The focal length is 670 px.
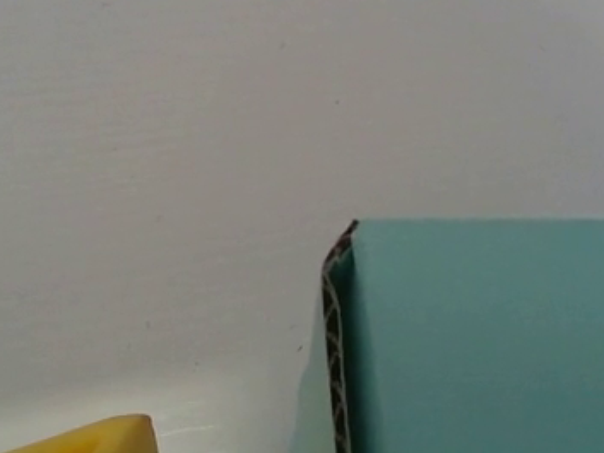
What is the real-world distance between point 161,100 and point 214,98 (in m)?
0.012

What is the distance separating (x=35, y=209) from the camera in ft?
0.464

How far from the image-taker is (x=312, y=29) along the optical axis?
0.533 ft

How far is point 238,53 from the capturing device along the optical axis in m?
0.157

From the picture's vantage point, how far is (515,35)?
177 millimetres

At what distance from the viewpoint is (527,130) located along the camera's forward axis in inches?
6.87

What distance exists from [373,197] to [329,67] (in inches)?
1.32

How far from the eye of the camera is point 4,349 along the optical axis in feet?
0.449

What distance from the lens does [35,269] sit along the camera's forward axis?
14.0cm

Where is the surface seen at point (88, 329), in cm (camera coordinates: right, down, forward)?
(-4.5, 2.1, 14.2)

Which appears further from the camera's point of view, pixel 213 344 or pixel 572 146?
pixel 572 146

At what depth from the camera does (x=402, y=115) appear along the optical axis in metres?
0.166

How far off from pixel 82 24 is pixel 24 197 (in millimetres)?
41

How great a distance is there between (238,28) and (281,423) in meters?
0.091

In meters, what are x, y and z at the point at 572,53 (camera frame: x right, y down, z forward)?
(0.074, -0.047, 0.181)

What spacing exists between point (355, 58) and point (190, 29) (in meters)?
0.041

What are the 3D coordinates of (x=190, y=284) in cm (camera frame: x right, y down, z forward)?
(-2.4, 1.3, 14.8)

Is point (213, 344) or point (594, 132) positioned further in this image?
point (594, 132)

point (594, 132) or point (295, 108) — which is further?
point (594, 132)

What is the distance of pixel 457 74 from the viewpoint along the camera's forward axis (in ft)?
0.562

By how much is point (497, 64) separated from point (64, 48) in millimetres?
108
